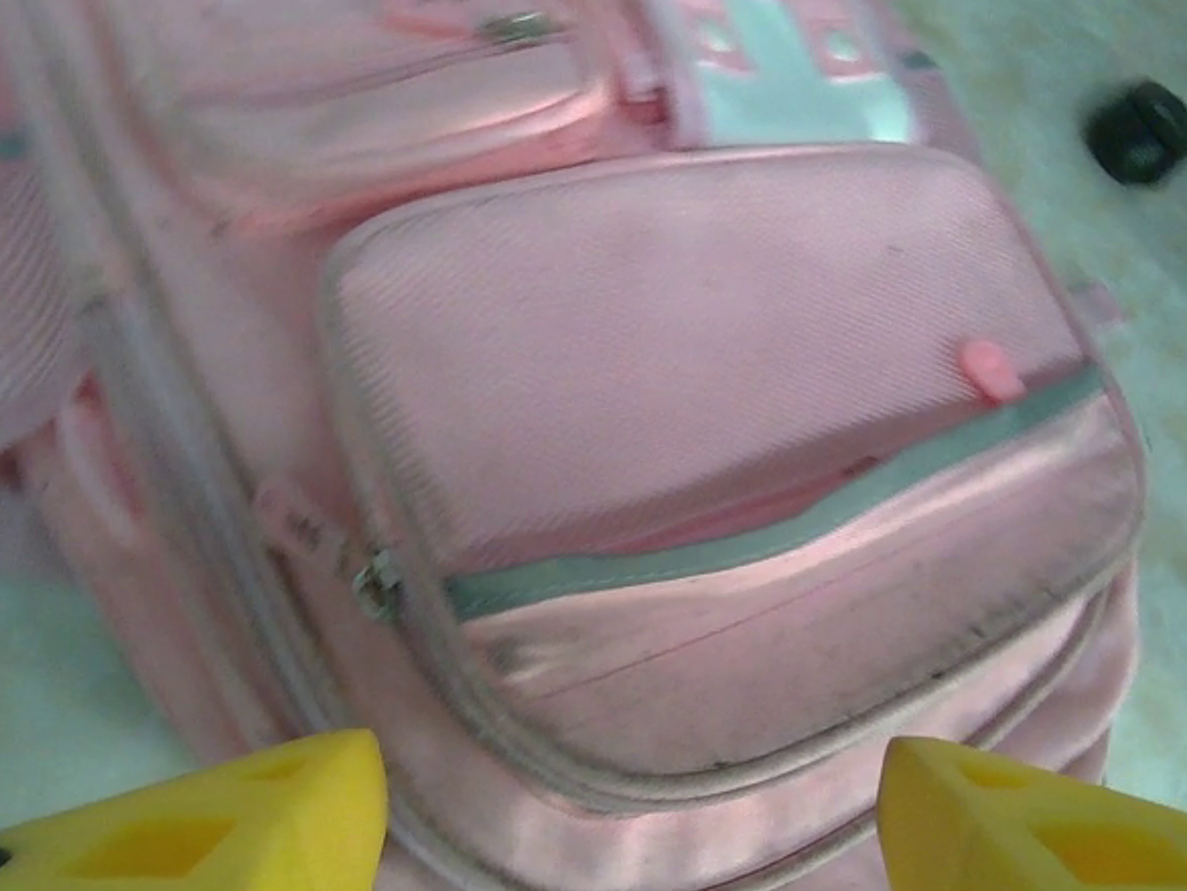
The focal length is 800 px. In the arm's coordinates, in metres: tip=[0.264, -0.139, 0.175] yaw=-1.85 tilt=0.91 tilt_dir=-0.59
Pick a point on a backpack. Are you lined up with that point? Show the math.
Backpack: pixel (701, 396)
Where the gripper would land if lowered straight down: (491, 793)
Gap right in the picture: about 0.037 m
Gap up in the picture: about 0.085 m
Picture right, in the arm's axes = (cos(yaw), sin(yaw)) = (cos(-1.85), sin(-1.85)) = (-0.276, -0.961)
Picture up, in the arm's axes = (-sin(yaw), cos(yaw)) = (0.961, -0.276)
Move = gap right * picture right + gap up * picture up = 0.037 * (-0.276, -0.961) + 0.085 * (0.961, -0.276) = (0.071, -0.059) m
Target = tip + move = (0.264, -0.139) + (0.071, -0.059) = (0.335, -0.198) m
Distance to move = sqrt(0.071^2 + (-0.059)^2) = 0.092 m
Lined up (within 0.02 m)? 0.092 >= 0.02, so no
